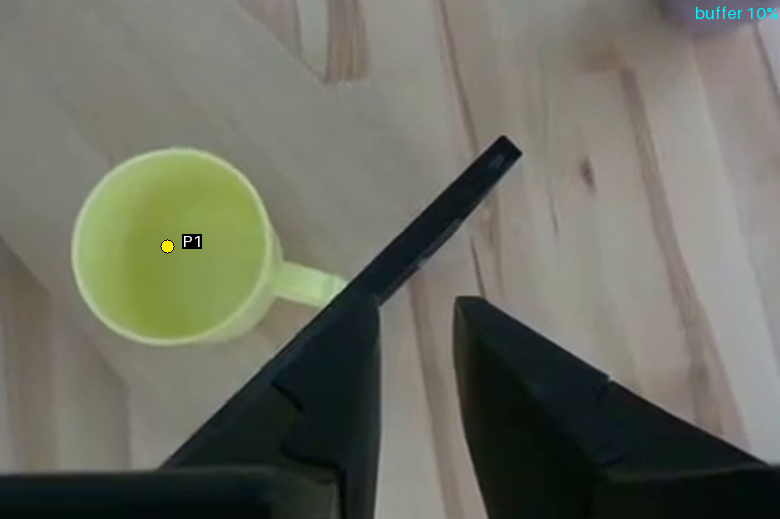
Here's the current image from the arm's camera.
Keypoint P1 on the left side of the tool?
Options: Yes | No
Yes

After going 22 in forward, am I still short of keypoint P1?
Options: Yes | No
No

